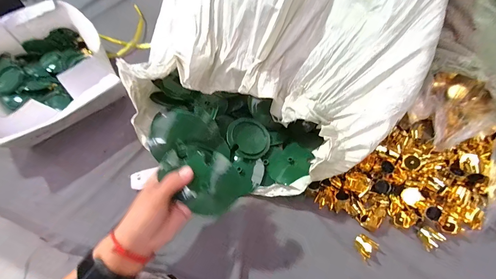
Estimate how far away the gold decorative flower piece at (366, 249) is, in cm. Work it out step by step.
Endpoints: (356, 236), (374, 254)
Actual span ≈ 3.6 cm
Span in pixels = √((374 − 356)² + (254 − 236)²) = 25 px
Focal length ≈ 250 px
Depth = focal length × actual span ÷ span in pixels = 250 × 3.6 ÷ 25 = 36.0 cm
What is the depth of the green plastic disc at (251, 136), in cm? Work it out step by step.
Endpoints: (226, 138), (270, 138)
Actual span ≈ 7.7 cm
Span in pixels = 270 − 226 = 44 px
Depth = focal length × actual span ÷ span in pixels = 250 × 7.7 ÷ 44 = 43.8 cm
